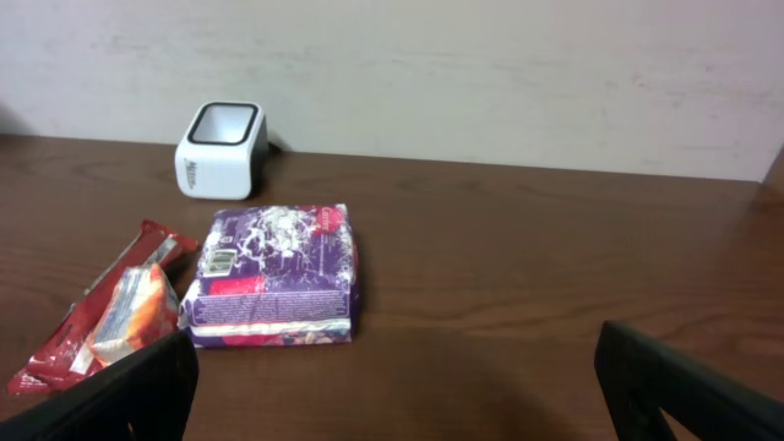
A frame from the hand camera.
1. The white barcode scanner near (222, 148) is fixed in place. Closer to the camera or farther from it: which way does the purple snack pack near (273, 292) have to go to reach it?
farther
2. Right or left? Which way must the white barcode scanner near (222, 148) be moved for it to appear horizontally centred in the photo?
right
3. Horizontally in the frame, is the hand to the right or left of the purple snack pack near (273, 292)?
right
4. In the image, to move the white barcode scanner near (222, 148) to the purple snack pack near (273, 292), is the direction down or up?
down
